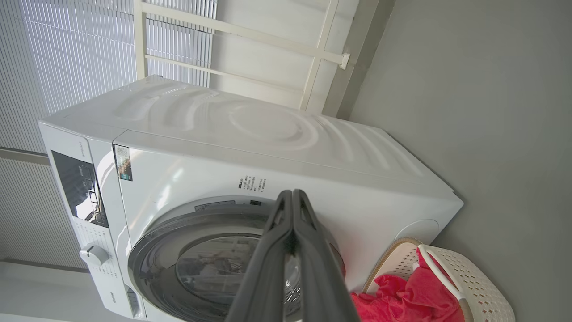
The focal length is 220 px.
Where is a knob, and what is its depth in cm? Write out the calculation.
Pixel: (94, 255)
Edge pixels: (85, 246), (102, 263)
Apparent size = √((102 - 85)² + (263 - 246)²) = 24 px
Actual size ≈ 5.3 cm
Distance from the camera = focal length × actual size / apparent size = 220 × 5.3 / 24 = 48.6 cm
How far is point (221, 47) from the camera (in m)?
1.102
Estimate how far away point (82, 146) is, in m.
0.344
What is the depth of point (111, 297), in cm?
55.1
